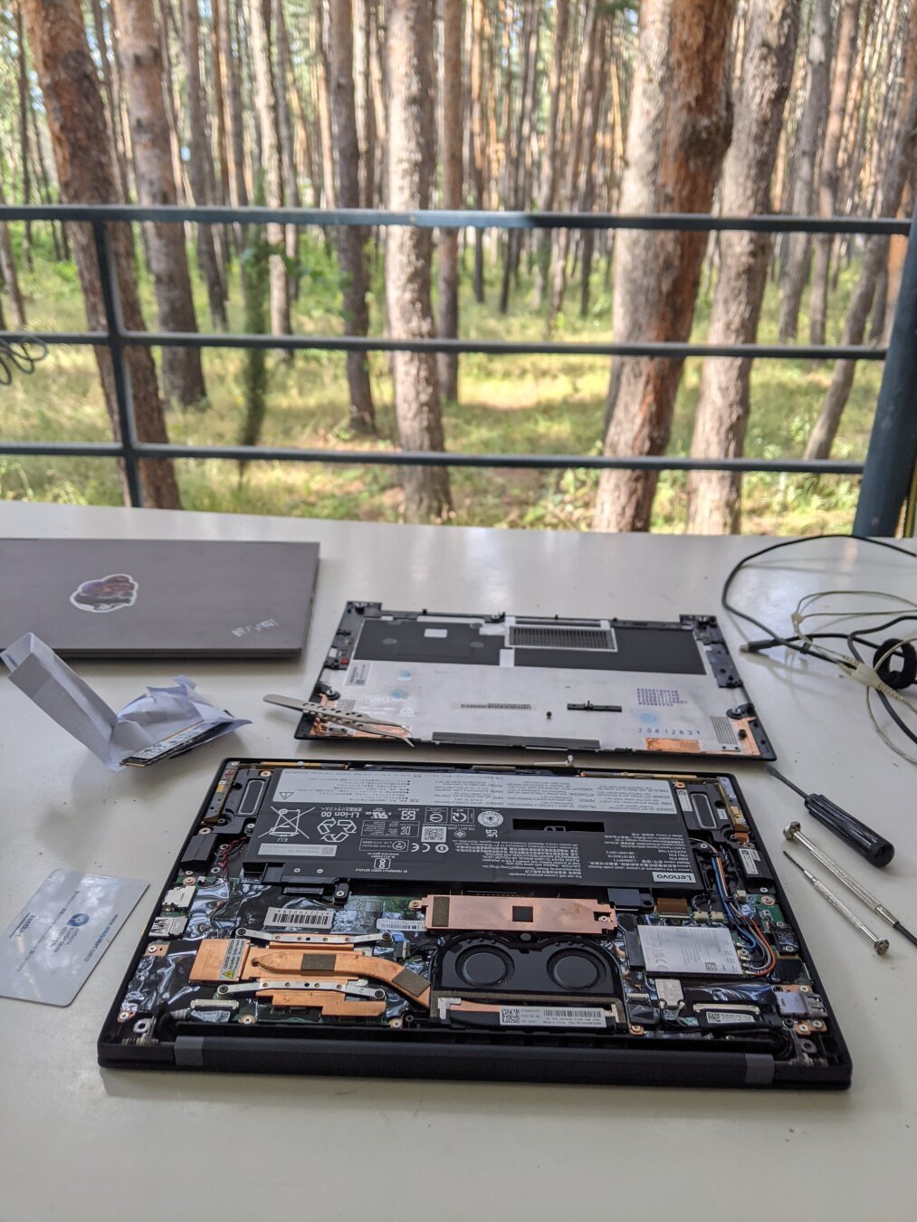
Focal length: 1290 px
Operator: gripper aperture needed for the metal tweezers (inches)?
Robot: 0.4 in
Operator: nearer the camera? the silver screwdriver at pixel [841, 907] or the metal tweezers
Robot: the silver screwdriver
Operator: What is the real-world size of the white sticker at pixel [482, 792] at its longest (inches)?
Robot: 9.3 in
